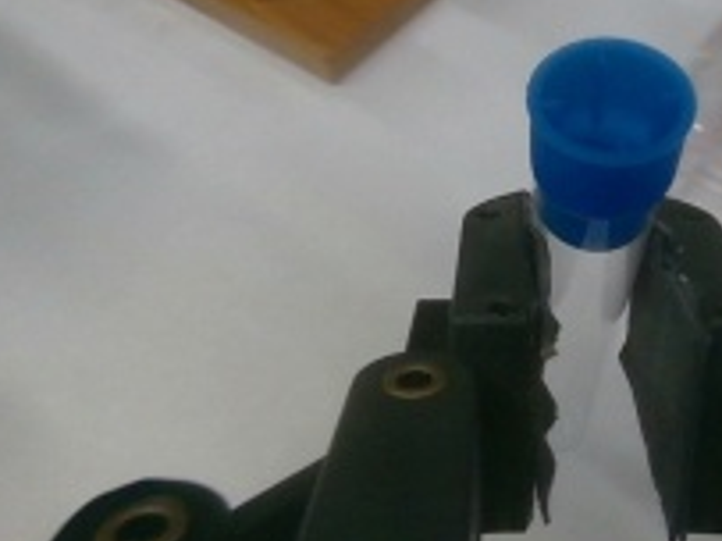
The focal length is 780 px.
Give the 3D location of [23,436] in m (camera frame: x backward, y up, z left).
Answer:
(-0.238, -0.045, 0.091)

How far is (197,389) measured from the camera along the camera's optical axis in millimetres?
236

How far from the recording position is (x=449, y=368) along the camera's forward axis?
0.239 feet

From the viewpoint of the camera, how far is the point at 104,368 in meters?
0.24

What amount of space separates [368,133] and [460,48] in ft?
0.18

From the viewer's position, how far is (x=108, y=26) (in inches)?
13.00

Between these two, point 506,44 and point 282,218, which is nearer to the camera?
point 282,218

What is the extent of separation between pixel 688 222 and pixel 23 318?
221 mm

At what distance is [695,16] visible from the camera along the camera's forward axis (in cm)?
28.9

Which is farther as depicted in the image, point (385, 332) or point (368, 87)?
point (368, 87)

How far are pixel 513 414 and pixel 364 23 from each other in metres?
0.24

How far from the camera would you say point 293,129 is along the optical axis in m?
0.28

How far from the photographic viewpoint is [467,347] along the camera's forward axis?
0.08m

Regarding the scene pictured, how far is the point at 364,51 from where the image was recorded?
0.30m

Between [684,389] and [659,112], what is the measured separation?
0.03 m

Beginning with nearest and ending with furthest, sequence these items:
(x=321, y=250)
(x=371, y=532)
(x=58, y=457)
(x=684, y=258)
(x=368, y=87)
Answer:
(x=371, y=532)
(x=684, y=258)
(x=58, y=457)
(x=321, y=250)
(x=368, y=87)

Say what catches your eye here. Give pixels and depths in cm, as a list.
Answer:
- blue-capped tube (606, 176): 6.8 cm

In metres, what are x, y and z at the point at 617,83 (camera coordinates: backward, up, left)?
(-0.067, 0.017, -0.023)
